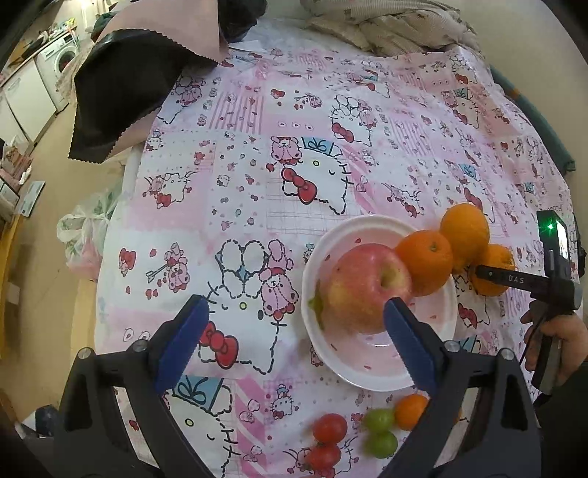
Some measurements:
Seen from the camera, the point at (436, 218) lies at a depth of 30.3 cm.
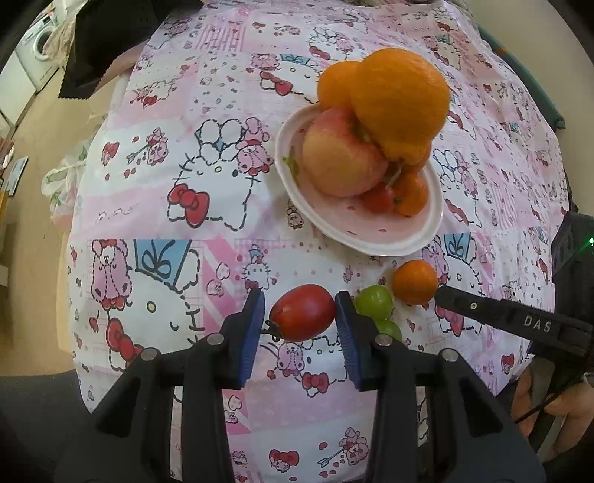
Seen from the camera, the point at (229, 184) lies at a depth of 19.5 cm.
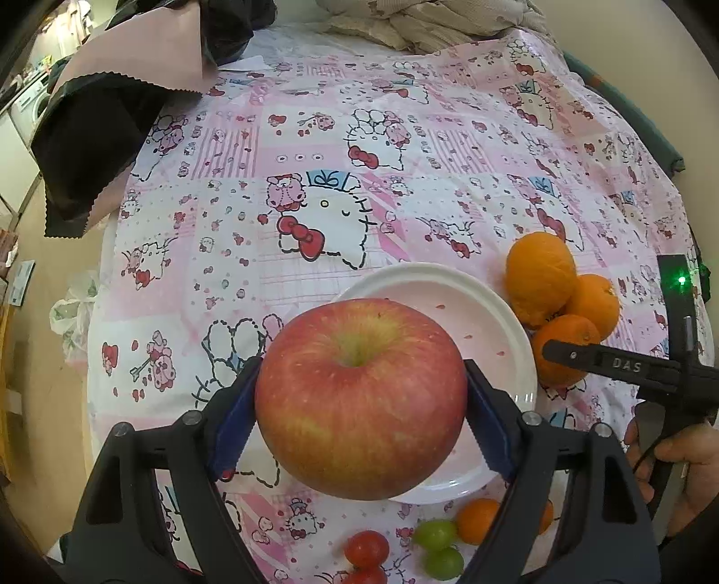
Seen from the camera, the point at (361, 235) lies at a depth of 27.2 cm.
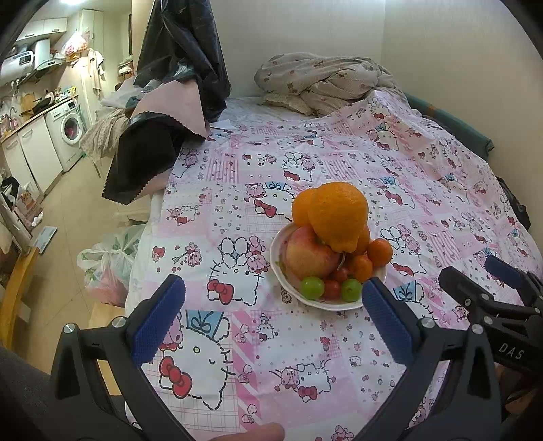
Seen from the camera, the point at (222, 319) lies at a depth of 25.1 cm.
